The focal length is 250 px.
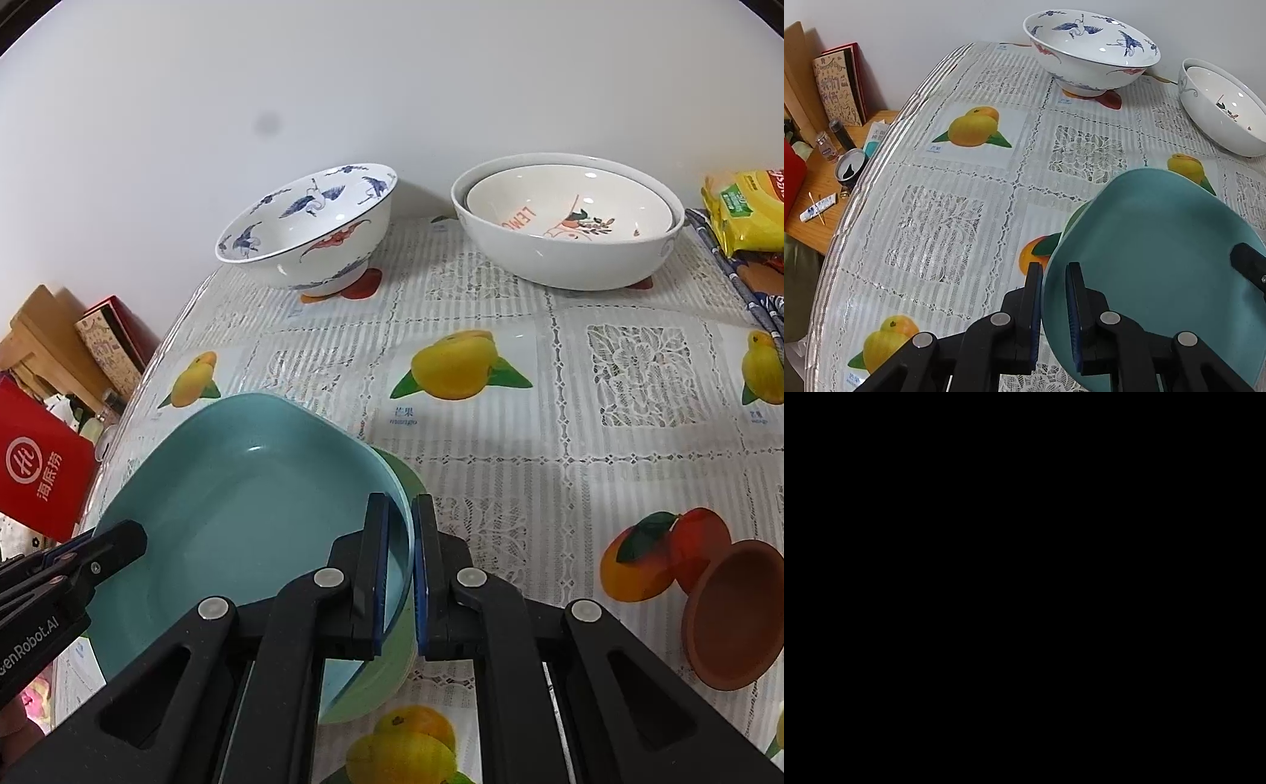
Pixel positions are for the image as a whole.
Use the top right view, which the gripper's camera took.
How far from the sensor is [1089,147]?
263 millimetres

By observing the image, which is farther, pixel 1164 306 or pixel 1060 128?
pixel 1060 128

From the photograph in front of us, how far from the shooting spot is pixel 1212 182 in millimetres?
244

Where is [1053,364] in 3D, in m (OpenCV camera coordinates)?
(0.018, 0.124, 0.156)

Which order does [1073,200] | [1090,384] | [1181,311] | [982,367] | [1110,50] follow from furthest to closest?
[1110,50]
[1073,200]
[1181,311]
[1090,384]
[982,367]

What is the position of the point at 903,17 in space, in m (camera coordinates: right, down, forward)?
(-0.249, -0.347, 0.359)

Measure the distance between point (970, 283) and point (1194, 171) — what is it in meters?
0.266

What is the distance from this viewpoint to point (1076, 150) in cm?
25.9

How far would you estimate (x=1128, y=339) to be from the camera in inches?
2.42

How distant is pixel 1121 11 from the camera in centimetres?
29.9

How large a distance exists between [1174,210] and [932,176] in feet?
0.692

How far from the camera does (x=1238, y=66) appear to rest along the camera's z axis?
28.8 cm

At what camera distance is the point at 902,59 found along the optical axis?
44.3 cm

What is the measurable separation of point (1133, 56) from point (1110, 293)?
33.0 cm

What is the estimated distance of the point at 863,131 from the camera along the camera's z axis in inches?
20.39

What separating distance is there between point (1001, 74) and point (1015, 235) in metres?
0.240

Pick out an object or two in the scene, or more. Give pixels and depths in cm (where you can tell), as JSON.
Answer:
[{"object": "blue crane-pattern bowl", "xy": [1089, 53], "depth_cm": 33.7}, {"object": "teal square plate", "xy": [1155, 270], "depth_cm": 12.8}, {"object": "cluttered wooden stand", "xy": [823, 163]}, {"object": "table", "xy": [942, 216], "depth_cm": 21.6}]

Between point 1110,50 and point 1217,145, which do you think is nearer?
point 1217,145
